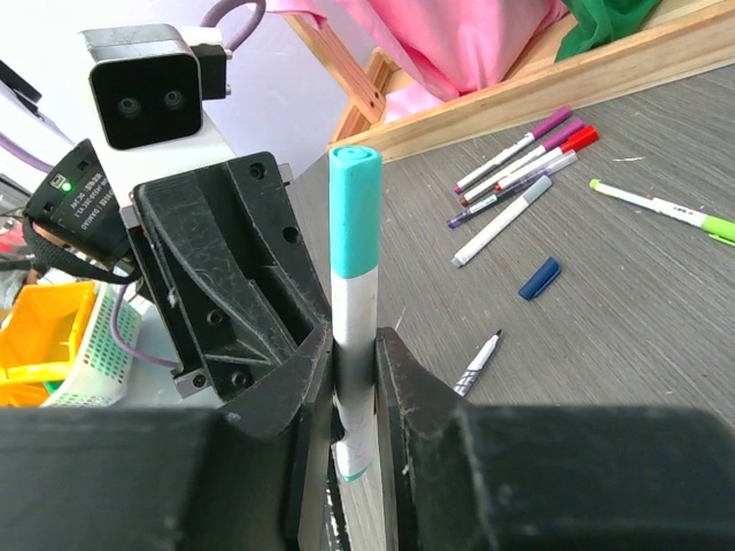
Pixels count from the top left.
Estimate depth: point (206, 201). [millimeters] 182 millimeters
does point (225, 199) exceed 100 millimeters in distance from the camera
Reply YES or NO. YES
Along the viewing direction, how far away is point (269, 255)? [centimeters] 18.4 centimeters
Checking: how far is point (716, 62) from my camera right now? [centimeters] 38.6 centimeters
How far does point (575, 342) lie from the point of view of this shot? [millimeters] 342 millimeters
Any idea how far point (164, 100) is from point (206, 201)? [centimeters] 4.7 centimeters
